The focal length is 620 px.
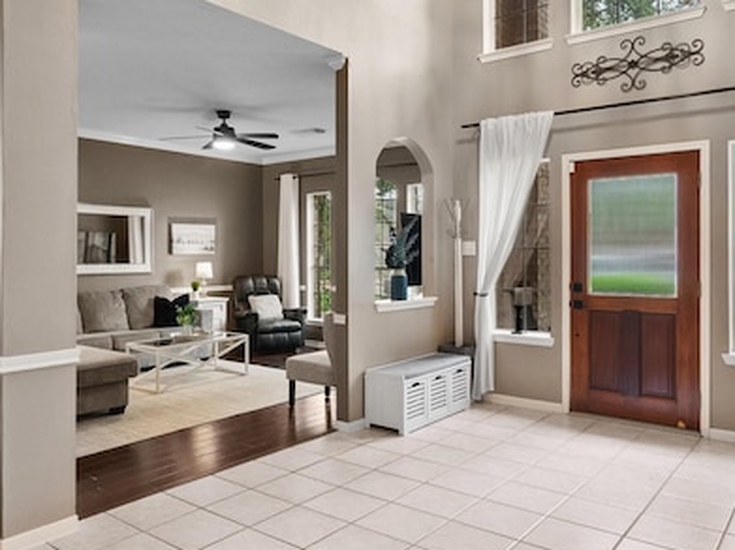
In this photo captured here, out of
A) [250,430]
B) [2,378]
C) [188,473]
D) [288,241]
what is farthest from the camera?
[288,241]

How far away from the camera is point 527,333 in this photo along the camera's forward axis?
5625mm

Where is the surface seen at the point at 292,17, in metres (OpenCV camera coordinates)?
(-0.53, -1.78, 4.25)

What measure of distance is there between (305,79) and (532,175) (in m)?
2.12

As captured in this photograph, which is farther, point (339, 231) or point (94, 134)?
point (94, 134)

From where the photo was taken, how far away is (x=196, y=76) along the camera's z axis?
204 inches

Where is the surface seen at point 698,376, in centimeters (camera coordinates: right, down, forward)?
(244, 75, 487)

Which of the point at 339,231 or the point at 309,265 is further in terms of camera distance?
the point at 309,265

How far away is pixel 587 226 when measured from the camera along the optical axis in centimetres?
534

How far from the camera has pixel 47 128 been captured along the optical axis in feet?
9.25

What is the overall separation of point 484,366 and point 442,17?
10.6ft

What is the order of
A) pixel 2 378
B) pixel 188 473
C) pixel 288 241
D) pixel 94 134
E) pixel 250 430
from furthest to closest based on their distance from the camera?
pixel 288 241 → pixel 94 134 → pixel 250 430 → pixel 188 473 → pixel 2 378

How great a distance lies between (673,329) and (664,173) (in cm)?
119

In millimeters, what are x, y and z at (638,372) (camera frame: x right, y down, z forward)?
(2118, 771, 5135)

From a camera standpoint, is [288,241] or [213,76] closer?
[213,76]

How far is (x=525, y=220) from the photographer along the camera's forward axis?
18.6 feet

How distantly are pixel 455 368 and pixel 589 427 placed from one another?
1105 millimetres

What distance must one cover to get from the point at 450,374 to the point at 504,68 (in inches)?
109

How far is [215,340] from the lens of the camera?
21.5ft

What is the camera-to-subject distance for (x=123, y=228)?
787 cm

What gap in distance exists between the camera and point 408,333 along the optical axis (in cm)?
542

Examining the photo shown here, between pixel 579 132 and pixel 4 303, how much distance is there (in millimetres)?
4477

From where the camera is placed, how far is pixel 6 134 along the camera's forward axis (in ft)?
8.73
